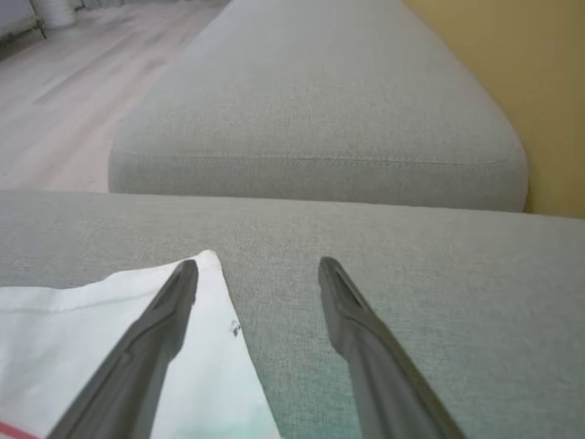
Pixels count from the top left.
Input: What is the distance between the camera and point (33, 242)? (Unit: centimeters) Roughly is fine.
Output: 20 cm
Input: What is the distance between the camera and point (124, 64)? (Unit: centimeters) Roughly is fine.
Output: 163 cm
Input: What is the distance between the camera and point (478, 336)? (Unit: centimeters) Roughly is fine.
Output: 16 cm
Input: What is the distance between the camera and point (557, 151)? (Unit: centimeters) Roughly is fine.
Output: 38 cm
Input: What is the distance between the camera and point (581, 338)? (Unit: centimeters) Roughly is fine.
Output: 17 cm
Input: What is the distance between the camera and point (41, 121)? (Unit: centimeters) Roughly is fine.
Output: 115 cm
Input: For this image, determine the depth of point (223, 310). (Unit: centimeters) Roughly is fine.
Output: 16 cm
